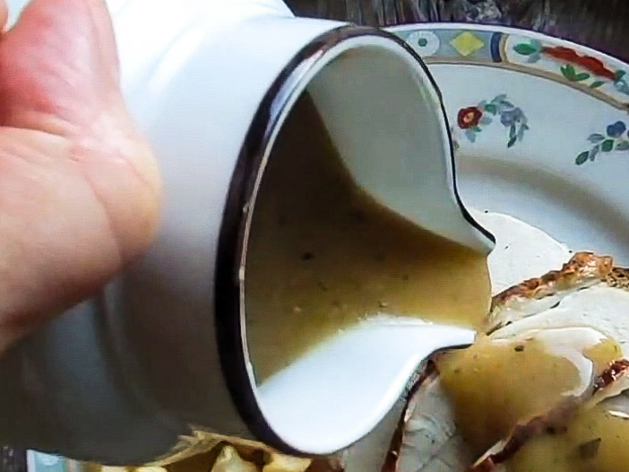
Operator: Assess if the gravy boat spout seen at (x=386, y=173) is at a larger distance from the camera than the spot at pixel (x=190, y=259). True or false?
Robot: true
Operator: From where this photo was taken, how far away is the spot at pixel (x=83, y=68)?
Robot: 36.9 cm
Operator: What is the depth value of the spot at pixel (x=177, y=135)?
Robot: 38.4 cm
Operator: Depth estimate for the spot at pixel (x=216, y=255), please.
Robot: 38.1 cm
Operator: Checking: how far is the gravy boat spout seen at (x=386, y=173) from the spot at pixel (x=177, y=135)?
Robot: 10.0 cm
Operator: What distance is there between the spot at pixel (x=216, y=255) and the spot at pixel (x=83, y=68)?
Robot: 4.3 cm
